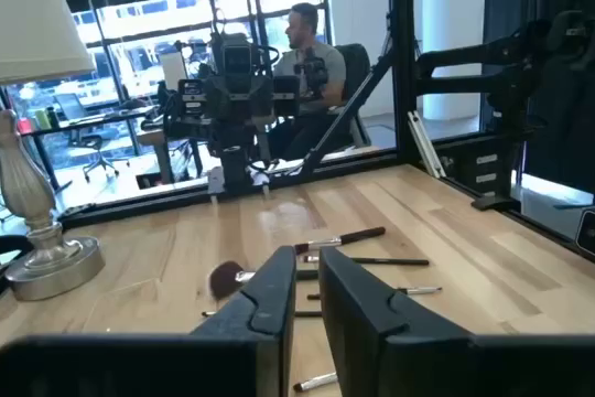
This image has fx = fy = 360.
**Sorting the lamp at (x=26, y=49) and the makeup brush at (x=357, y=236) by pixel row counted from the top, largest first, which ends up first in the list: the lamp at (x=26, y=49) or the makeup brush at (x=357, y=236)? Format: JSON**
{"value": "the makeup brush"}

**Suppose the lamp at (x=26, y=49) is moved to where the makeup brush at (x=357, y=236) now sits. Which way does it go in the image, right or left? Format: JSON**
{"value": "right"}

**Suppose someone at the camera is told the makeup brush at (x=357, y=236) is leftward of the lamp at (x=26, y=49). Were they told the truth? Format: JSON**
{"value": "no"}

